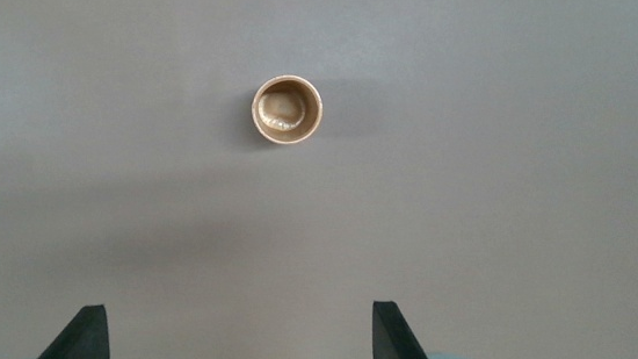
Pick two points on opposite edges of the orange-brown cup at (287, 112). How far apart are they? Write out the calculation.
Actual size ≈ 8.7 cm
Endpoints: (287, 74), (287, 143)
Size in the image = 143 - 74 = 69 px
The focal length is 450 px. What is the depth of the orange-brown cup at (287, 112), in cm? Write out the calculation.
Depth = focal length × actual size / size in the image = 450 × 8.7 / 69 = 56.7 cm
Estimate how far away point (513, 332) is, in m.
0.68
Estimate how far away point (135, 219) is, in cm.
65.4
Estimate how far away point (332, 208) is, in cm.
65.6
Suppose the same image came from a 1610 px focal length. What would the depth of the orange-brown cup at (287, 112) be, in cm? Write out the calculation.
Depth = focal length × actual size / size in the image = 1610 × 8.7 / 69 = 203.0 cm
